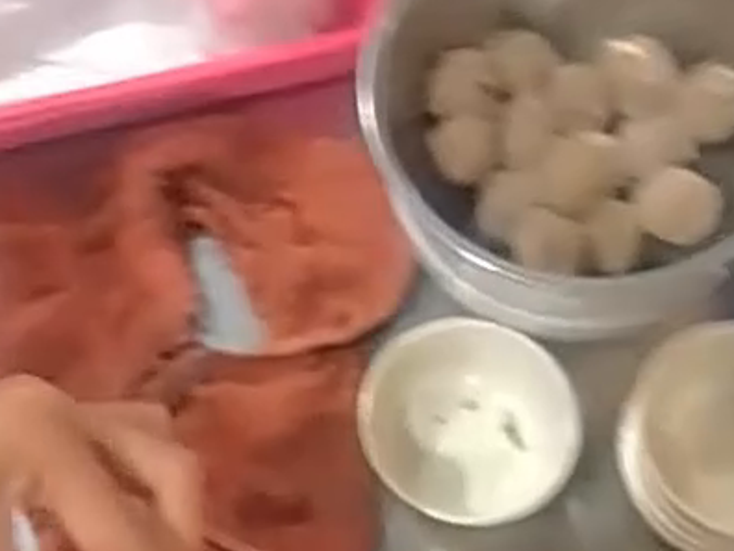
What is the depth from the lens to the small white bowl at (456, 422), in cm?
57.7
